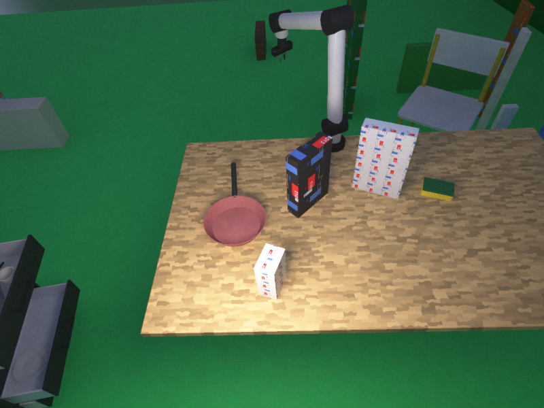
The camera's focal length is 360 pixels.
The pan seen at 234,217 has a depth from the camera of 141 cm.
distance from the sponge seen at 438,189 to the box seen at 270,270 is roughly 79 cm
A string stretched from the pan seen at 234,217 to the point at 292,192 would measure 26 cm.
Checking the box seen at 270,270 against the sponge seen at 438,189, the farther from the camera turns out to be the sponge.
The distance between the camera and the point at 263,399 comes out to 170 cm.
